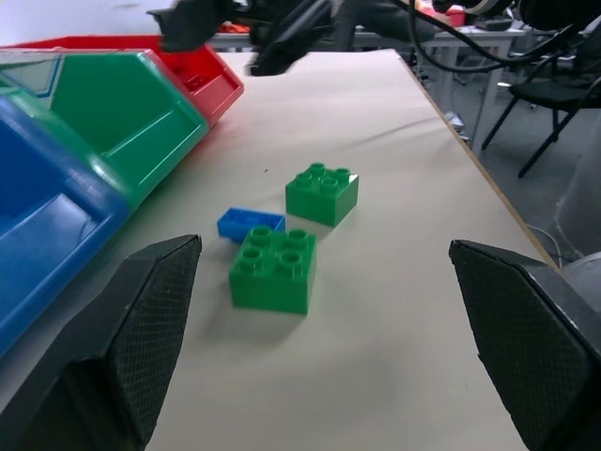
Could you tell me the width of the green block at (272, 272), in meters? Return JSON. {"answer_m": 0.035}
What depth would a depth sensor at the camera report for the green block at (272, 272), in meters? Return JSON. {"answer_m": 0.154}
